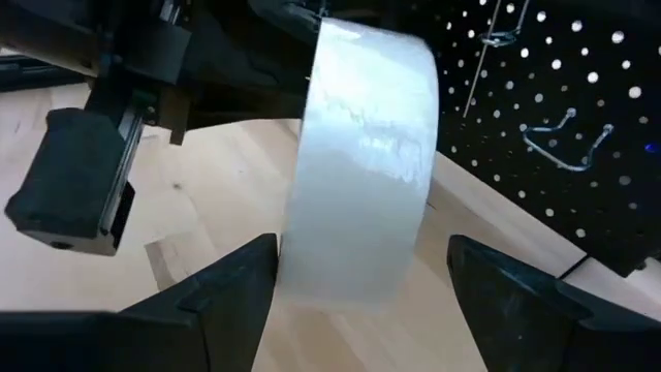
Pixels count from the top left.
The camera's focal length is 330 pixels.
Input: Camera-frame coordinates of the tape roll (x right, y down, z forward), in cm?
Output: 1.0, -1.9, 8.9
Input: How far is the silver hook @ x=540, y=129 from the closed-fingertip point along each camera axis (x right, y down, z forward)? Report x, y, z in cm, measured from the fingertips.
Output: 14.6, -6.2, 13.8
